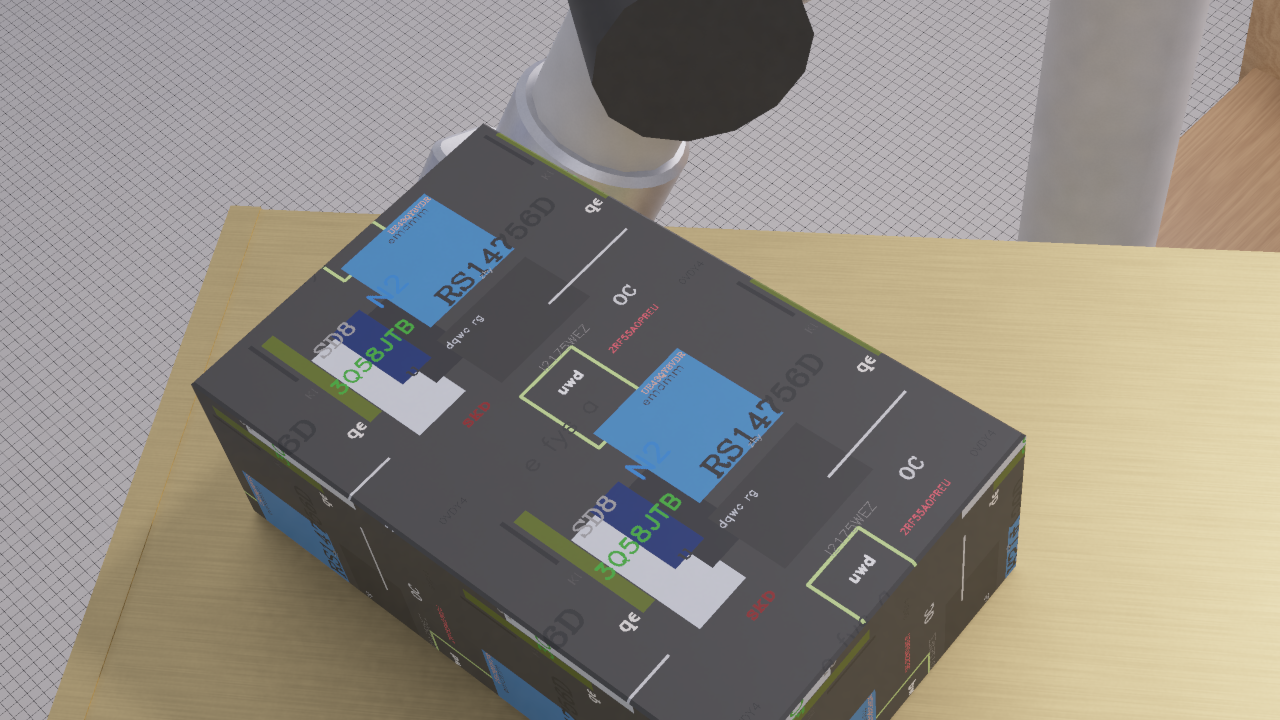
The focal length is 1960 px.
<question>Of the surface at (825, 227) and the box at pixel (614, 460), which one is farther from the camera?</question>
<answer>The surface at (825, 227)</answer>
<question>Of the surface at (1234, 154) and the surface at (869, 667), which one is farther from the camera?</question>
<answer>The surface at (1234, 154)</answer>
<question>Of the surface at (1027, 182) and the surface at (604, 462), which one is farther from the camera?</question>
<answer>The surface at (1027, 182)</answer>
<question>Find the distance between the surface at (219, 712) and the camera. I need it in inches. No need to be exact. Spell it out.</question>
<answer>Eighteen inches</answer>
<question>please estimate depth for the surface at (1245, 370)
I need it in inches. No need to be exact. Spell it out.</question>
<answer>Nineteen inches</answer>
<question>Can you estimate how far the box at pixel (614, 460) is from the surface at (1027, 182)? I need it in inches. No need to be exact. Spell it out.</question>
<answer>Nineteen inches</answer>
